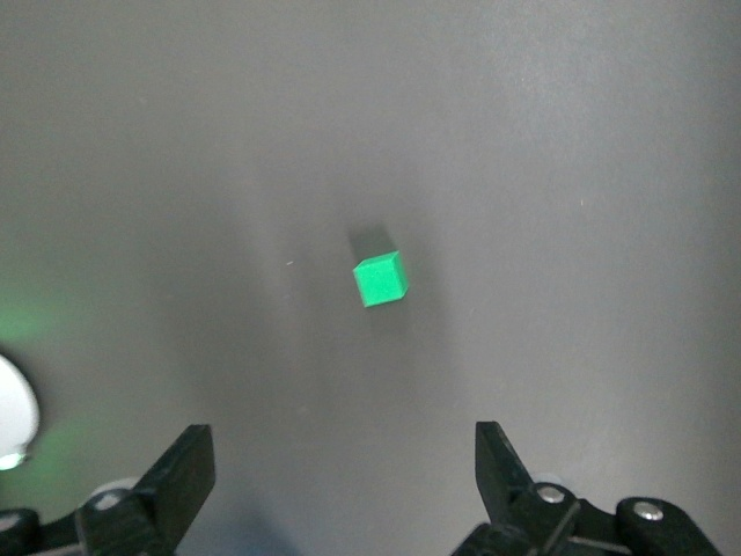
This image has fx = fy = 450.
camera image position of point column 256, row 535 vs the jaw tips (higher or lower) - Lower.
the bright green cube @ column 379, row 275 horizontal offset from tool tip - Right 1.4 cm.
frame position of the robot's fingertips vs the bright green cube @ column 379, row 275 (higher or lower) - Lower.
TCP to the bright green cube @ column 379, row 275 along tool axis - 23.5 cm.
